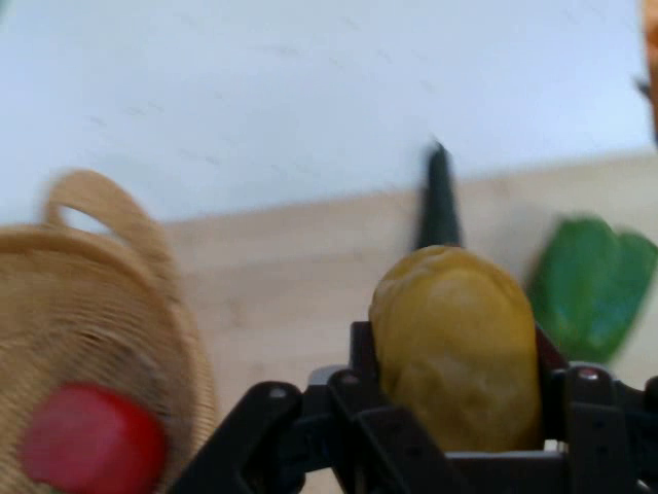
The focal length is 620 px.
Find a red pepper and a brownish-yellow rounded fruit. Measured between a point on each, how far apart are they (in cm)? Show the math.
Red pepper: at (93, 442), depth ≈ 34.4 cm
Brownish-yellow rounded fruit: at (450, 318), depth ≈ 15.3 cm
Gap across the image ≈ 18.3 cm
Depth gap = 34.4 − 15.3 = 19.1 cm
Straight-line distance = √(gap across the image² + depth gap²) = √(18.3² + 19.1²) = 26.5 cm
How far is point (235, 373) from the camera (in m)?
0.427
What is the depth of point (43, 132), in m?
0.549
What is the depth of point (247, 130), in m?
0.525
